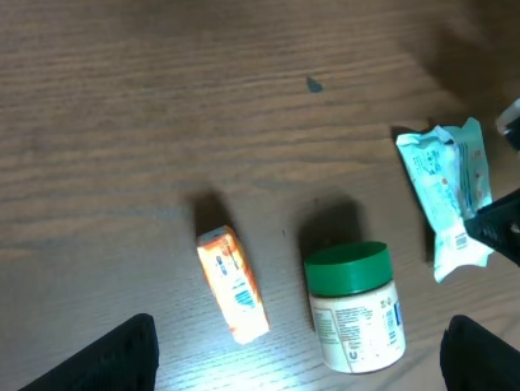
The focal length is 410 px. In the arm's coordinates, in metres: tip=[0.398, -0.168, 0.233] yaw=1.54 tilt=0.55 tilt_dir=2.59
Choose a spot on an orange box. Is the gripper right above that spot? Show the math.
Orange box: pixel (224, 261)
Where the gripper would land: (213, 245)
Error right in the image ≈ 0.007 m
Error up in the image ≈ -0.011 m
Image right, in the arm's axes = (cos(yaw), sin(yaw)) = (cos(1.54), sin(1.54)) = (0.031, 1.000)
Image up, in the arm's axes = (-sin(yaw), cos(yaw)) = (-1.000, 0.031)
Move = error right × image right + error up × image up = 0.007 × (0.031, 1.000) + (-0.011) × (-1.000, 0.031) = (0.011, 0.007) m
Goal = tip + move = (0.398, -0.168) + (0.011, 0.007) = (0.409, -0.161) m
Length of the move = √(0.011² + 0.007²) = 0.013 m
Lined up (within 0.02 m)? 0.013 < 0.02, so yes
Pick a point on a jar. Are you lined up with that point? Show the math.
Jar: pixel (348, 269)
Where the gripper would land: (213, 245)
Error right in the image ≈ 0.093 m
Error up in the image ≈ -0.018 m
Image right, in the arm's axes = (cos(yaw), sin(yaw)) = (cos(1.54), sin(1.54)) = (0.031, 1.000)
Image up, in the arm's axes = (-sin(yaw), cos(yaw)) = (-1.000, 0.031)
Move = error right × image right + error up × image up = 0.093 × (0.031, 1.000) + (-0.018) × (-1.000, 0.031) = (0.021, 0.092) m
Goal = tip + move = (0.398, -0.168) + (0.021, 0.092) = (0.419, -0.076) m
Length of the move = √(0.021² + 0.092²) = 0.094 m
Lined up (within 0.02 m)? 0.094 ≥ 0.02, so no
